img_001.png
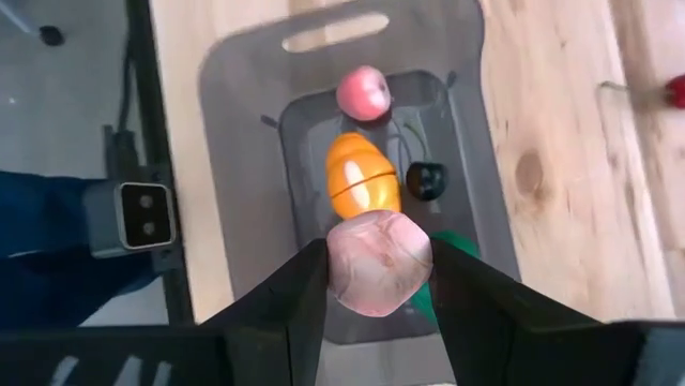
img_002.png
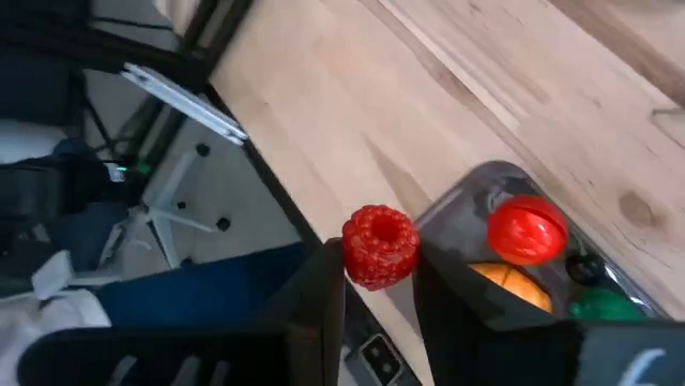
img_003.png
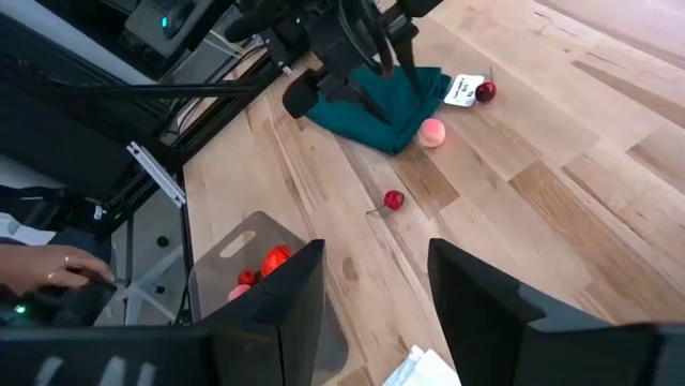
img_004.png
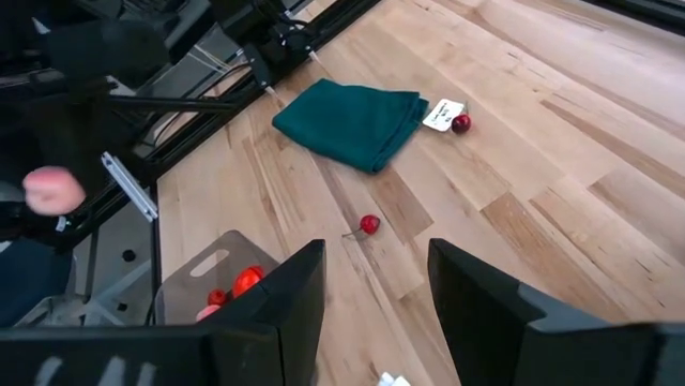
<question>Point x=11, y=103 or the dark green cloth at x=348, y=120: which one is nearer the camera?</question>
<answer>Point x=11, y=103.</answer>
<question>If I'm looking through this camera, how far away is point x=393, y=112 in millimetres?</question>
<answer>Approximately 481 mm.</answer>
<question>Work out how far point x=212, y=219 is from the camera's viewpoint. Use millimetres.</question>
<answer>Approximately 577 mm.</answer>
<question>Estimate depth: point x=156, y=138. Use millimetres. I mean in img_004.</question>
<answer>Approximately 797 mm.</answer>
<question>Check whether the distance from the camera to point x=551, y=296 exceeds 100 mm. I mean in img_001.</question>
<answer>Yes.</answer>
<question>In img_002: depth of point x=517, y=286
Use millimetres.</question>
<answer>Approximately 276 mm.</answer>
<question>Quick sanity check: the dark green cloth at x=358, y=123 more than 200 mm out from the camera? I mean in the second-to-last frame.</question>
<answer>Yes.</answer>
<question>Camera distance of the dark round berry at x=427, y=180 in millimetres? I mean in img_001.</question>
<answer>Approximately 208 mm.</answer>
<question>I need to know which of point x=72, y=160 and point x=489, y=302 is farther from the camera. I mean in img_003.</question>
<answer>Point x=72, y=160.</answer>
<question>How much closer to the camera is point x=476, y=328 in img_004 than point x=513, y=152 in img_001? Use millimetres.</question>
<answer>152 mm.</answer>
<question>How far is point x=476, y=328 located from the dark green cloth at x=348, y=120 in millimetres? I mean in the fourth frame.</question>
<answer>Approximately 472 mm.</answer>
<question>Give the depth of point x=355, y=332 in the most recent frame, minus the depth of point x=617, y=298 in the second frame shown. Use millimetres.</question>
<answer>130 mm.</answer>
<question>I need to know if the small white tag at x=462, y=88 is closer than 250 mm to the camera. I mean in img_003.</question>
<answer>No.</answer>
